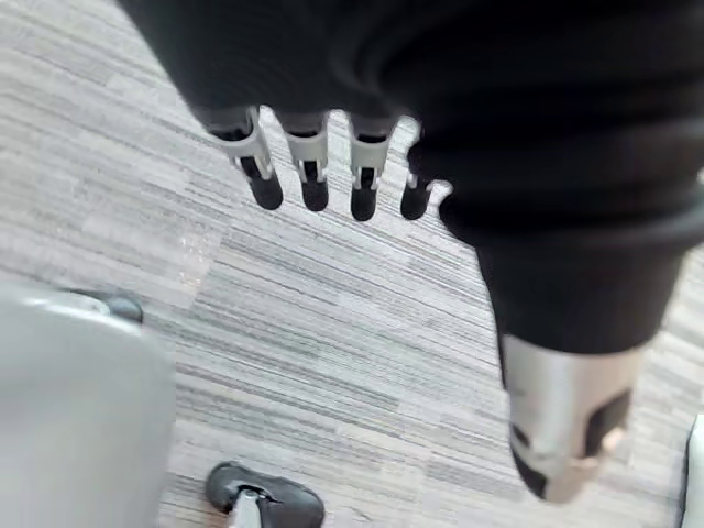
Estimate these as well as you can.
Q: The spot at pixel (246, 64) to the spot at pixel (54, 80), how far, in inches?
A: 25.3 in
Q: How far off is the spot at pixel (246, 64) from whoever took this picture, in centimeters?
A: 7.4 cm
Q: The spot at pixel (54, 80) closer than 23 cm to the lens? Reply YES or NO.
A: NO
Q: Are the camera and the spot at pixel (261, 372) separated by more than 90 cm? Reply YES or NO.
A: NO
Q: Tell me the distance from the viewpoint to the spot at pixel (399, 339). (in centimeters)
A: 61.2 cm
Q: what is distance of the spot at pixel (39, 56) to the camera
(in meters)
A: 0.483 m
